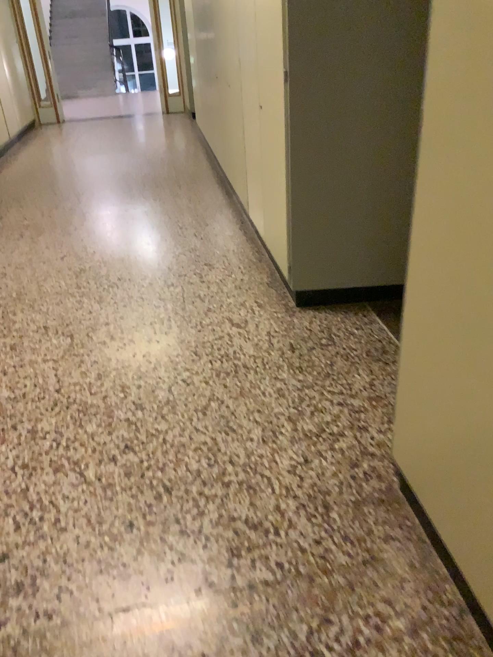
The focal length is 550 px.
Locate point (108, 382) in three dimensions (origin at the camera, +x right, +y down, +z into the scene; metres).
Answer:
(-0.61, 0.27, 2.43)

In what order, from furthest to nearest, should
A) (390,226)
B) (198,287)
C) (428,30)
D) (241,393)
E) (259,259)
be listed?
(259,259) → (198,287) → (390,226) → (241,393) → (428,30)

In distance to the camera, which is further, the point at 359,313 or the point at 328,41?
the point at 359,313

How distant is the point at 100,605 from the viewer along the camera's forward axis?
149 cm

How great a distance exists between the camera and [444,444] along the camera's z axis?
52.5 inches

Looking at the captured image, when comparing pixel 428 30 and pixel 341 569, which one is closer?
pixel 428 30

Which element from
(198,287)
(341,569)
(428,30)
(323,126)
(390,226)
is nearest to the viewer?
(428,30)

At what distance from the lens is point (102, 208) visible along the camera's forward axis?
188 inches

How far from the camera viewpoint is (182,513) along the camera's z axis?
1759 millimetres

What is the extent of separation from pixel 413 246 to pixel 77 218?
12.3 feet

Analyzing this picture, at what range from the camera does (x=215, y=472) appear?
1908mm

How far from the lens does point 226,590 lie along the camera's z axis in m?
1.51

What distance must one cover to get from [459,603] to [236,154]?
3645 mm

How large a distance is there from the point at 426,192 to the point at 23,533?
1.56m

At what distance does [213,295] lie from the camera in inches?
124

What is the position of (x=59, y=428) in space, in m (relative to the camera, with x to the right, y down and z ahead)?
(-0.74, 0.43, 2.18)

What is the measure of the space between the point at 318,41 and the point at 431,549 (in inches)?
80.3

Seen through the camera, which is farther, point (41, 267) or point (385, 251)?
point (41, 267)

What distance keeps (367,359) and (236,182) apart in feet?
8.46

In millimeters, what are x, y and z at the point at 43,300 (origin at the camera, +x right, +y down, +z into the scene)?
(-1188, -124, 3219)

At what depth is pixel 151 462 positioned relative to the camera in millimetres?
1972

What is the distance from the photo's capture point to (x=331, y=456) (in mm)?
1939

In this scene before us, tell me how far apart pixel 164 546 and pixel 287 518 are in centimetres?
39
